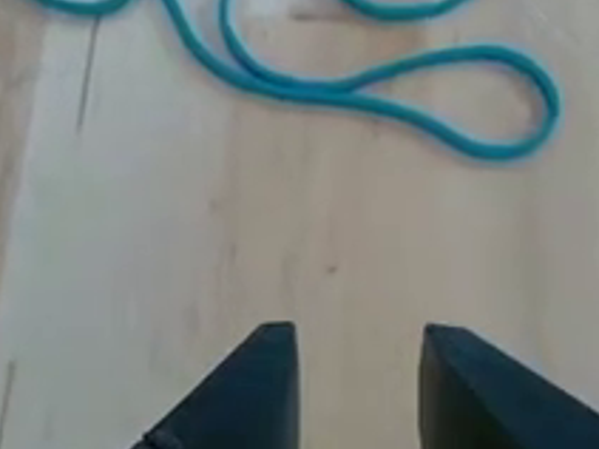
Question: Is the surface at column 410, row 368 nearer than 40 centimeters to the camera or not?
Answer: yes

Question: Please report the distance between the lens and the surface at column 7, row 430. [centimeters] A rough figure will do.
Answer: 17 centimeters

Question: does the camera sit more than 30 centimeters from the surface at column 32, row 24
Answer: no

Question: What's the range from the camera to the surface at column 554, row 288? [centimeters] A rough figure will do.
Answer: 19 centimeters

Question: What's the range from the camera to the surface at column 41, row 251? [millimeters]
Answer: 187 millimeters

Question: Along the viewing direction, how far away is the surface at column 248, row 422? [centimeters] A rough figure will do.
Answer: 8 centimeters

